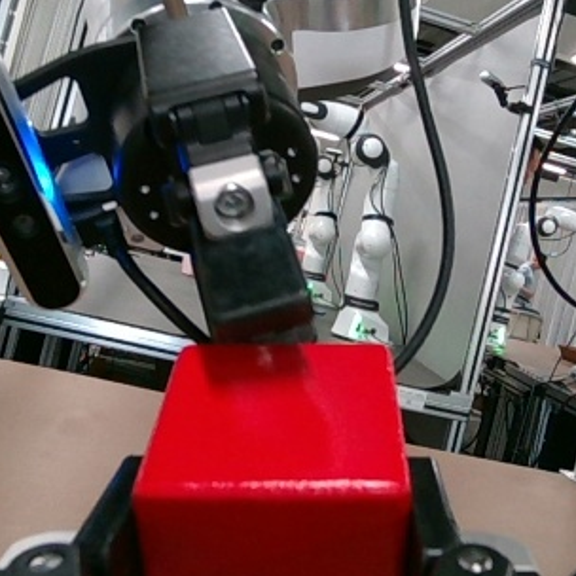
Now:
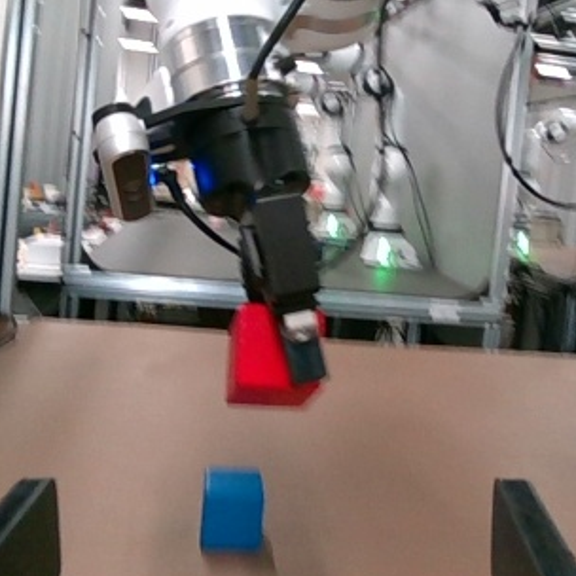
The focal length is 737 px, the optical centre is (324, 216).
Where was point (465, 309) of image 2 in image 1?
[433, 400]
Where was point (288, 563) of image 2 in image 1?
out of view
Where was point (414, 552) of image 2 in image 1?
out of view
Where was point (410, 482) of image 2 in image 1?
out of view
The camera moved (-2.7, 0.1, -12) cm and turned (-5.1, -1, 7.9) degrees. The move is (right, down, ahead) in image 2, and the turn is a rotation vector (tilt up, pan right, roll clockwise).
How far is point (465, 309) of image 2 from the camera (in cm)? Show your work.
In image 1: (433, 400)
Lens distortion: small
Without the rotation = (433, 400) rotated by (5.1, 1, -7.9) degrees = (464, 315)
Shift in y = 315 - 309 = 6 px, too small to triangulate
Depth by eye ≈ 206.1 cm
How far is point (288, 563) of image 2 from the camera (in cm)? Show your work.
In image 1: out of view, so can't triangulate
Depth by eye ≈ 58.8 cm
